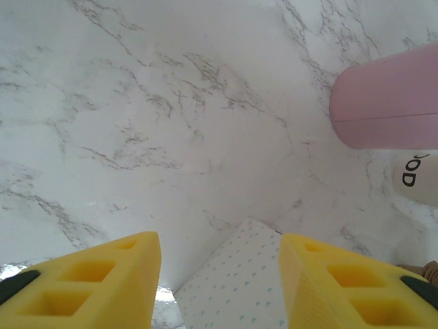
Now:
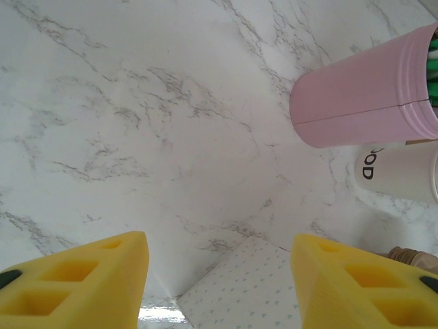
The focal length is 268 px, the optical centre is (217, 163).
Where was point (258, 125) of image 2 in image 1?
[294, 120]
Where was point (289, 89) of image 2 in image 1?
[330, 83]
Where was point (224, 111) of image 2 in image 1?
[260, 104]
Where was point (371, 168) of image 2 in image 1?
[413, 175]
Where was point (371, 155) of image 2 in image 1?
[415, 160]
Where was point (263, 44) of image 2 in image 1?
[307, 33]
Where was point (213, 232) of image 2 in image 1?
[238, 229]
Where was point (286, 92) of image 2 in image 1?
[327, 87]
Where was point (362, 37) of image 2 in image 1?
[418, 28]
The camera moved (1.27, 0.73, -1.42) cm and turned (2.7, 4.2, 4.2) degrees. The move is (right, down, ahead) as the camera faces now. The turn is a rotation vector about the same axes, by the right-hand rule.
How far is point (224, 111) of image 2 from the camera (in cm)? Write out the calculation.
In image 1: (260, 104)
Lens distortion: small
With the camera's turn undone = (260, 104) rotated by (-2.7, -4.2, -4.2) degrees = (236, 115)
Parallax in x = 236 - 224 = 12 px
Pixels from centre = 236 - 217 = 19 px
Depth = (focal length * move right - pixels from centre * move ahead) / parallax = (268 * 1.27 - 19 * (-1.42)) / 12 = (340.36 - (-26.98)) / 12 = 367.34 / 12 = 30.6 cm
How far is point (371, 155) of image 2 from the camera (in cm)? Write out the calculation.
In image 1: (415, 160)
Lens distortion: small
With the camera's turn undone = (415, 160) rotated by (-2.7, -4.2, -4.2) degrees = (386, 159)
Parallax in x = 386 - 371 = 15 px
Pixels from centre = 386 - 217 = 169 px
Depth = (focal length * move right - pixels from centre * move ahead) / parallax = (268 * 1.27 - 169 * (-1.42)) / 15 = (340.36 - (-239.98)) / 15 = 580.34 / 15 = 38.7 cm
